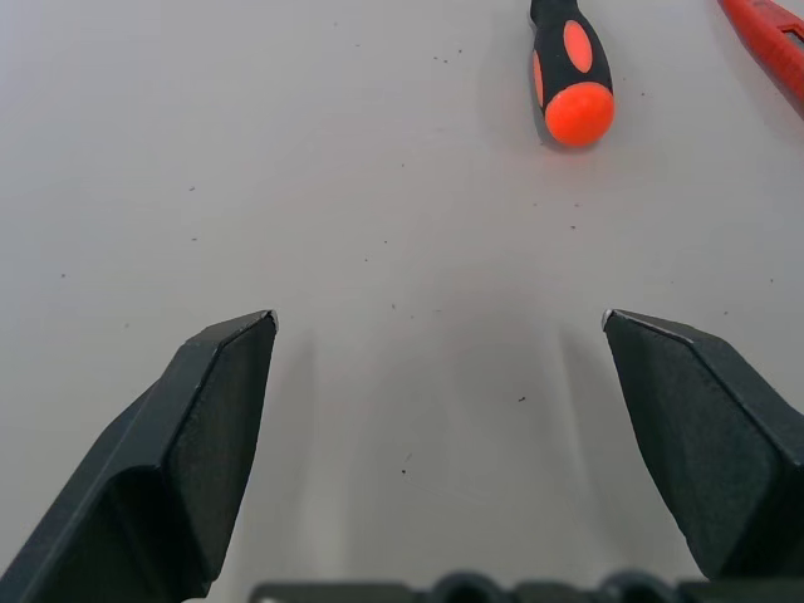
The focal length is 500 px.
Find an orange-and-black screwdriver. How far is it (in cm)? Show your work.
Position in the image: (570, 65)
Opposite edges: (533, 75), (608, 67)
Size in pixels = √((608 − 533)² + (75 − 67)²) = 75 px
Actual size ≈ 2.4 cm
Distance from the camera = focal length × actual size ÷ size in pixels = 500 × 2.4 ÷ 75 = 16.0 cm
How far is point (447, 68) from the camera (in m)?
0.196
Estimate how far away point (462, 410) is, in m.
0.132
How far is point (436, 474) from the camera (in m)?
0.124
